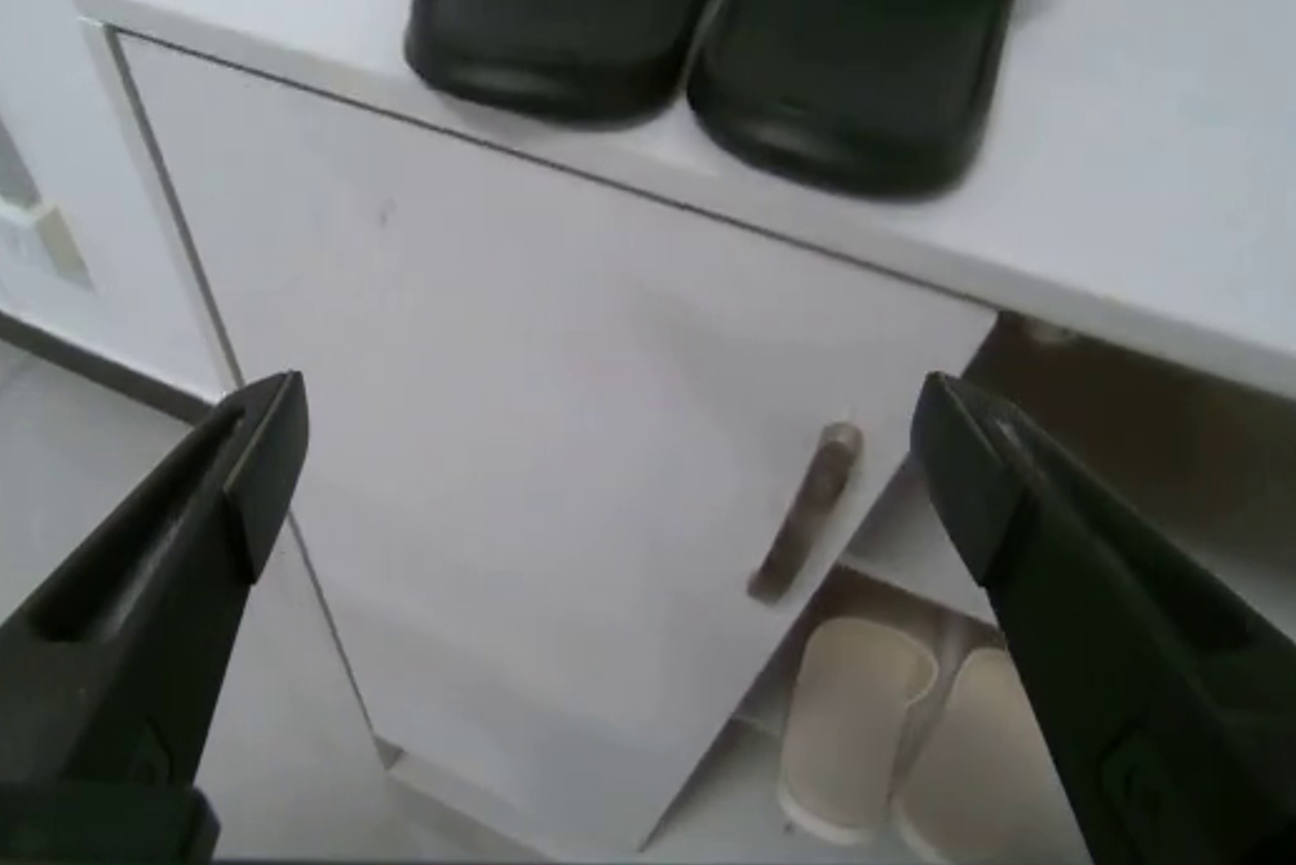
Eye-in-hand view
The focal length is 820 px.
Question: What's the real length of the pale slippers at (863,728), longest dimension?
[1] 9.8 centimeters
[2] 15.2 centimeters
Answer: 2

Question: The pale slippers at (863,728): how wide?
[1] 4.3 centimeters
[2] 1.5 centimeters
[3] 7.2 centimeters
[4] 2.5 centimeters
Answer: 3

